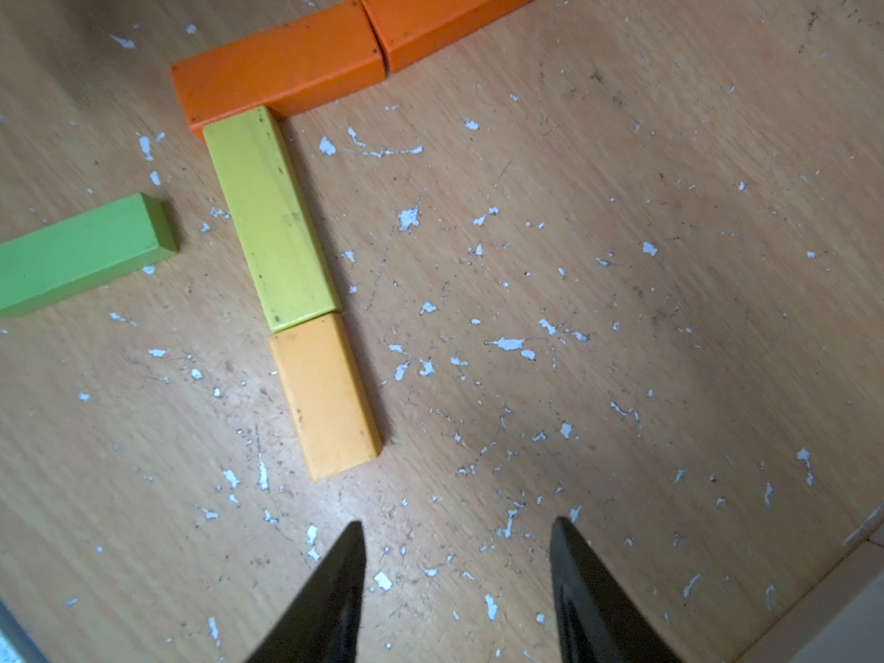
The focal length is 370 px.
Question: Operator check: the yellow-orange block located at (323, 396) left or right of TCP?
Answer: left

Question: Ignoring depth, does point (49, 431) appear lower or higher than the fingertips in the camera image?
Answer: higher

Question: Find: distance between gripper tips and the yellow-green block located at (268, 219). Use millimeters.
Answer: 138 millimeters

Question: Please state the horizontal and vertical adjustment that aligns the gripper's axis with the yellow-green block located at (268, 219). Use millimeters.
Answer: left by 78 millimeters / up by 56 millimeters

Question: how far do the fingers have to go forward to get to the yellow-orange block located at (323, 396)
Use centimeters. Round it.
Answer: 6 centimeters

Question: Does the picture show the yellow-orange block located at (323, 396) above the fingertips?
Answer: yes

